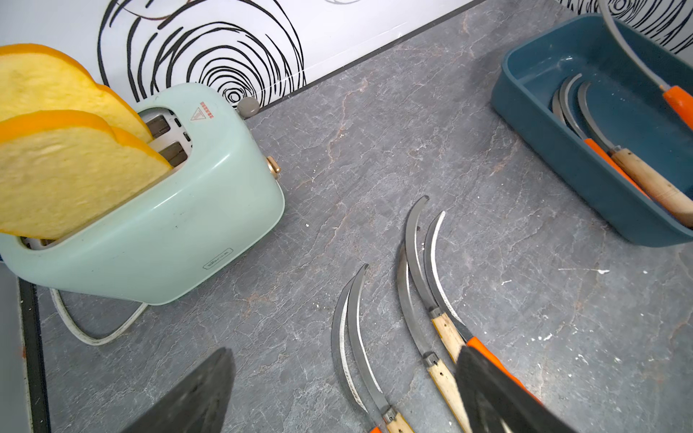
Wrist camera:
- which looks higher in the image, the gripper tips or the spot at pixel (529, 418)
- the gripper tips
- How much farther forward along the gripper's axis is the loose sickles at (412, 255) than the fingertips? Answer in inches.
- 8.7 inches
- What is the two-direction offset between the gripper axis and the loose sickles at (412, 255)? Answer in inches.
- right: 3.8 inches; down: 4.3 inches
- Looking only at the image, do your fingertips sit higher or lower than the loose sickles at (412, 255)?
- lower
